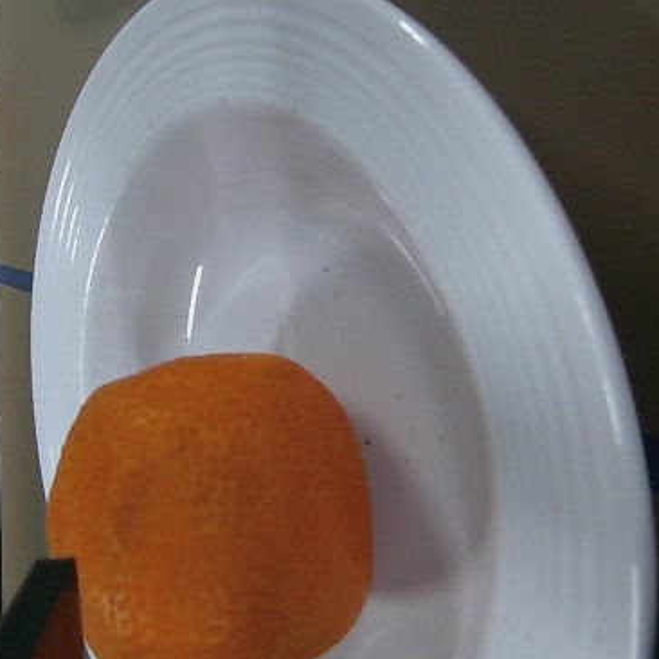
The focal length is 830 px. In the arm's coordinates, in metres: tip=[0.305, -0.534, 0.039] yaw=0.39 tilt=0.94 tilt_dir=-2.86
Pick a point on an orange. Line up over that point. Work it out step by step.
Orange: at (211, 515)
Spot straight below the gripper: (328, 579)
Offset right in the image ≈ -0.011 m
Offset up in the image ≈ 0.013 m
Image right, in the arm's axes = (cos(yaw), sin(yaw)) = (cos(0.39), sin(0.39)) = (0.925, 0.380)
Image up, in the arm's axes = (-sin(yaw), cos(yaw)) = (-0.380, 0.925)
Move = offset right × image right + offset up × image up = -0.011 × (0.925, 0.380) + 0.013 × (-0.380, 0.925) = (-0.015, 0.008) m
Target = tip + move = (0.305, -0.534) + (-0.015, 0.008) = (0.290, -0.526) m
Distance to move = √((-0.015)² + 0.008²) = 0.017 m
Lined up already (within 0.02 m)? 0.017 < 0.02, so yes
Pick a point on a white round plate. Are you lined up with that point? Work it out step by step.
White round plate: at (287, 177)
Spot straight below the gripper: (328, 579)
Offset right in the image ≈ -0.032 m
Offset up in the image ≈ 0.081 m
Image right, in the arm's axes = (cos(yaw), sin(yaw)) = (cos(0.39), sin(0.39)) = (0.925, 0.380)
Image up, in the arm's axes = (-sin(yaw), cos(yaw)) = (-0.380, 0.925)
Move = offset right × image right + offset up × image up = -0.032 × (0.925, 0.380) + 0.081 × (-0.380, 0.925) = (-0.060, 0.063) m
Target = tip + move = (0.305, -0.534) + (-0.060, 0.063) = (0.245, -0.471) m
Distance to move = √((-0.060)² + 0.063²) = 0.087 m
Lined up (within 0.02 m)? 0.087 ≥ 0.02, so no
